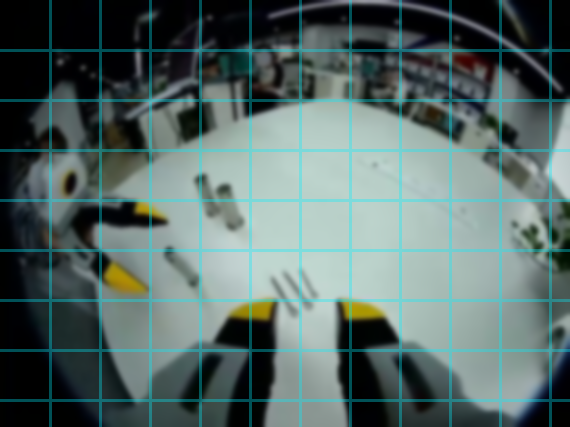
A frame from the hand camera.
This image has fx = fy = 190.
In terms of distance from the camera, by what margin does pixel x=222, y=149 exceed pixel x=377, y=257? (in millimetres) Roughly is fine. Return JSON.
{"value_mm": 199}
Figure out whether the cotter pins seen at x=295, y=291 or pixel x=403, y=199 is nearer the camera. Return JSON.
{"value": "cotter pins seen at x=295, y=291"}
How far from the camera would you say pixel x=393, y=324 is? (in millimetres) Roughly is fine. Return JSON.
{"value_mm": 160}
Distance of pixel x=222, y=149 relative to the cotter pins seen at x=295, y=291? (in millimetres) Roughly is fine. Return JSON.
{"value_mm": 380}
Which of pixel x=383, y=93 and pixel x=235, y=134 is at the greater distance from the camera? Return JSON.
{"value": "pixel x=383, y=93"}
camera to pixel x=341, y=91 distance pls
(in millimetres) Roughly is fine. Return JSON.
{"value_mm": 2860}
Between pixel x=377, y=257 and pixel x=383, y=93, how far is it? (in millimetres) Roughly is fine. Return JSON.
{"value_mm": 4347}
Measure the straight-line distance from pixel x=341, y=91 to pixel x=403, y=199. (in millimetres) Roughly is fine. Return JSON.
{"value_mm": 3497}
